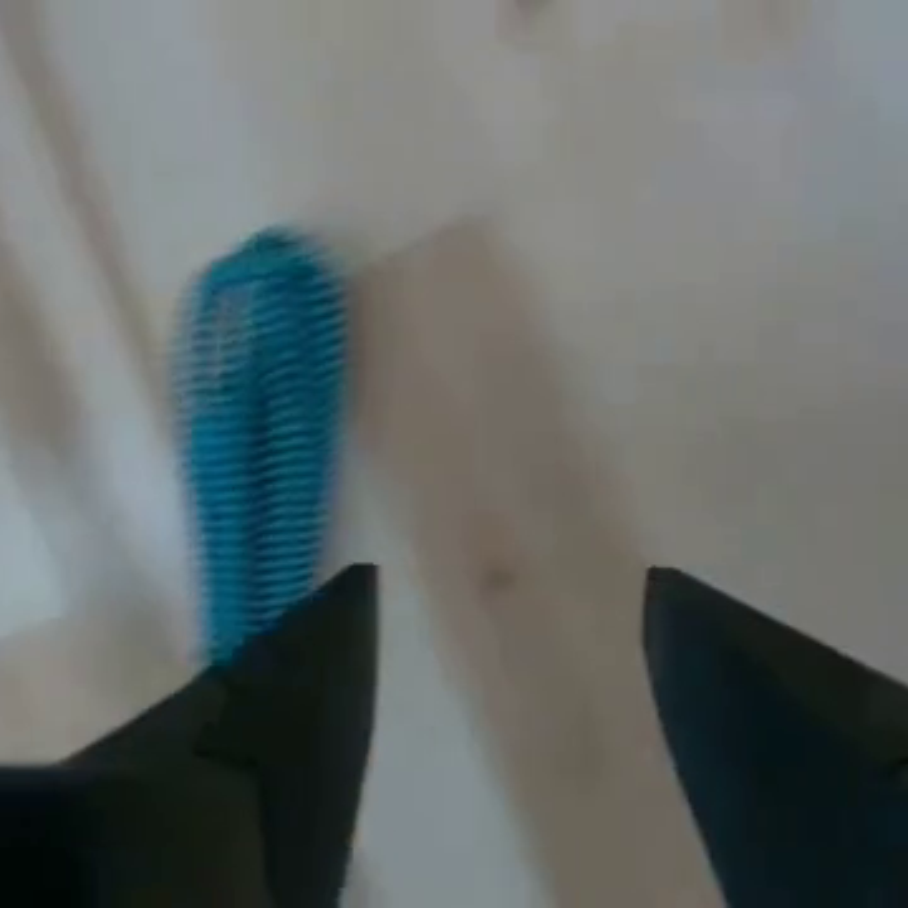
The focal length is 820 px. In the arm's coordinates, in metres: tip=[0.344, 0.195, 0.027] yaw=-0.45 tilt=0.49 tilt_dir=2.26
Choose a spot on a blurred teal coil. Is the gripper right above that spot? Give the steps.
Blurred teal coil: at (258, 432)
Going straight down, the gripper lands at: (578, 542)
Error right in the picture ≈ -0.061 m
Error up in the picture ≈ 0.015 m
Picture right, in the arm's axes = (cos(yaw), sin(yaw)) = (cos(-0.45), sin(-0.45)) = (0.900, -0.435)
Picture up, in the arm's axes = (-sin(yaw), cos(yaw)) = (0.435, 0.900)
Move = error right × picture right + error up × picture up = -0.061 × (0.900, -0.435) + 0.015 × (0.435, 0.900) = (-0.048, 0.040) m
Goal = tip + move = (0.344, 0.195) + (-0.048, 0.040) = (0.296, 0.235) m
Distance to move = √((-0.048)² + 0.040²) = 0.062 m
Lined up (within 0.02 m)? 0.062 ≥ 0.02, so no
